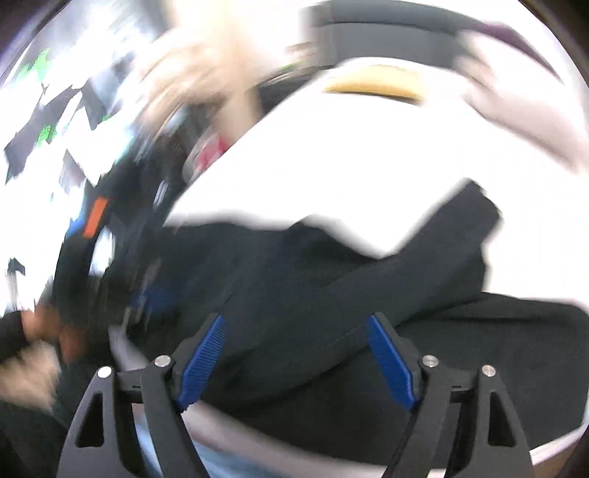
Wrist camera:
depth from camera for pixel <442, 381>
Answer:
5.6 centimeters
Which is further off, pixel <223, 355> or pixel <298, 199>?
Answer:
pixel <298, 199>
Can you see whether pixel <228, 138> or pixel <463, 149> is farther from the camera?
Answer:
pixel <228, 138>
